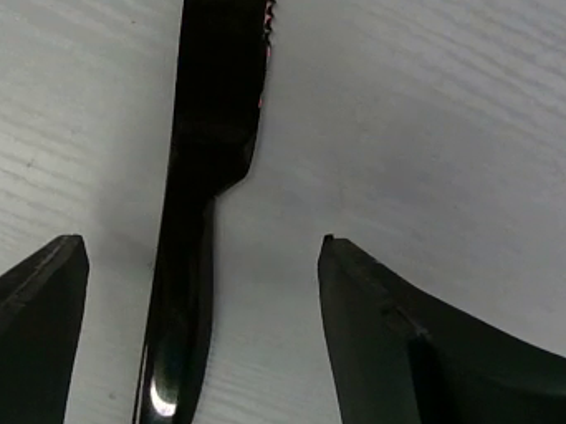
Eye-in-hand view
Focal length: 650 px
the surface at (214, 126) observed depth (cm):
14.6
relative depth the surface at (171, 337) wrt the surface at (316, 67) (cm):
2.2
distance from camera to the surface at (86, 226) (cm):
15.7
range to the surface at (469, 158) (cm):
15.7
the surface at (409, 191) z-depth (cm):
15.9
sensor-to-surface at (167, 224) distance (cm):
15.7
